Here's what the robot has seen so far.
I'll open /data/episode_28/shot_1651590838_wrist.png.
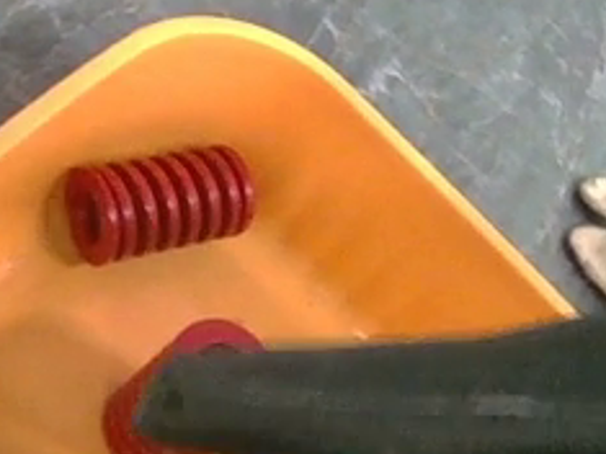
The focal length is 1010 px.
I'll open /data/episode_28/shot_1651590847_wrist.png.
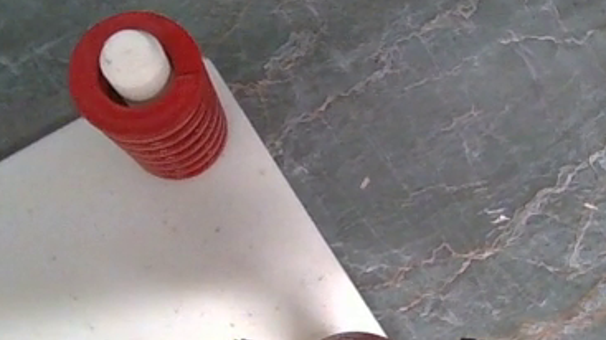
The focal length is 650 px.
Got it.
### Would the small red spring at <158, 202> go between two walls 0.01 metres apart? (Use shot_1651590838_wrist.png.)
no

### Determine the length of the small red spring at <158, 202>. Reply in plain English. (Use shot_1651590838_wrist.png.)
Judging from the image, the small red spring at <158, 202> is about 0.057 metres long.

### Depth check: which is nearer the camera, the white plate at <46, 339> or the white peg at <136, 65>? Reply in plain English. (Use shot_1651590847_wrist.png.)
Checking the white plate at <46, 339> against the white peg at <136, 65>, the one with less depth is the white peg.

